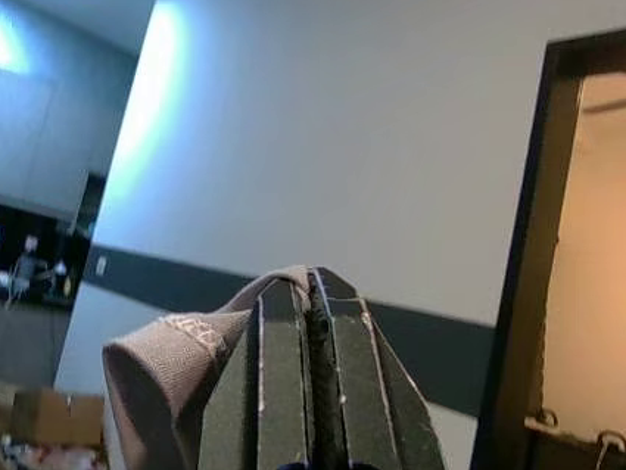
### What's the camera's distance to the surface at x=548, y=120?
Roughly 1.315m from the viewpoint.

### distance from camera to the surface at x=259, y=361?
Approximately 0.078m.

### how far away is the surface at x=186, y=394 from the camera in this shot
I'd estimate 0.092m.

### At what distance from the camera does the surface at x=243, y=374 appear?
0.077m, roughly.

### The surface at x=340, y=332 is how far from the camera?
I'd estimate 0.085m.

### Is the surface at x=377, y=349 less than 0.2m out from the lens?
Yes

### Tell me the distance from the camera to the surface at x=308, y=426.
0.070m.

